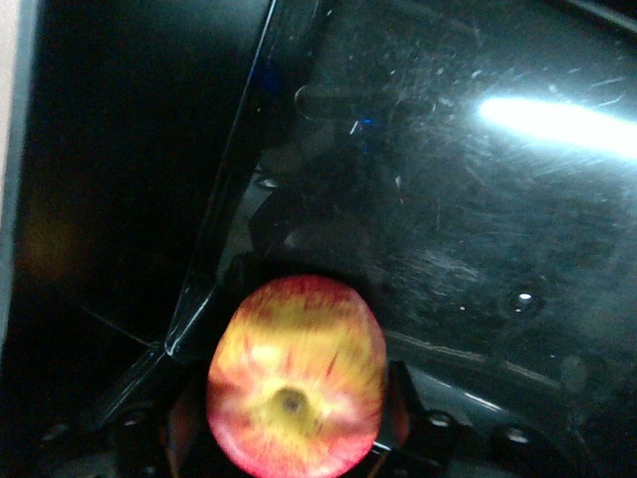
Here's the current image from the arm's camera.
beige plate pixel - not in frame
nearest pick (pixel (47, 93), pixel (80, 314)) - pixel (47, 93)
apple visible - yes
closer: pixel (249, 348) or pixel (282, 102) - pixel (249, 348)
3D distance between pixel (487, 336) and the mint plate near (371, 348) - not in frame
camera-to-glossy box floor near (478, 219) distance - 0.163 m
